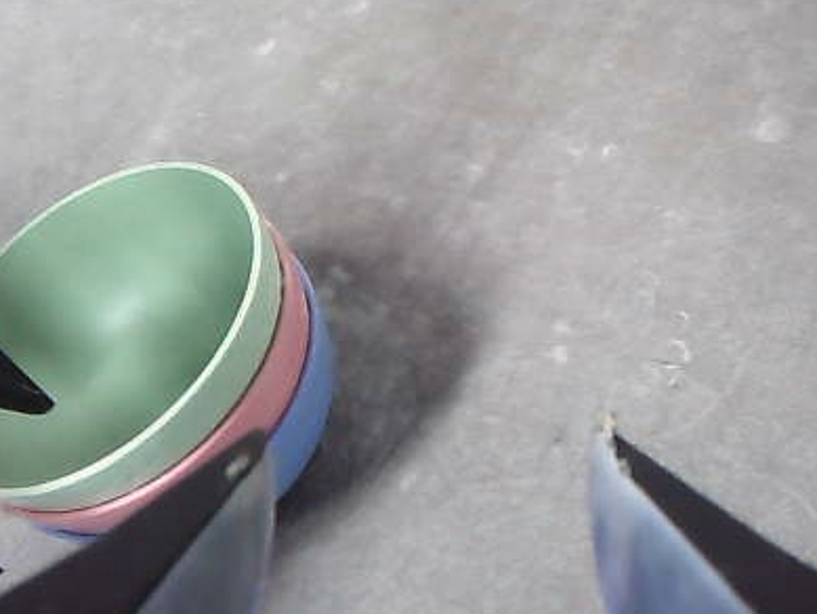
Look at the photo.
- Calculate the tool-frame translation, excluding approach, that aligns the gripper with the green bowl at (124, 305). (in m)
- 0.143 m to the left / 0.103 m down.
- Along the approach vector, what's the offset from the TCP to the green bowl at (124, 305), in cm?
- Approximately 29.2 cm.
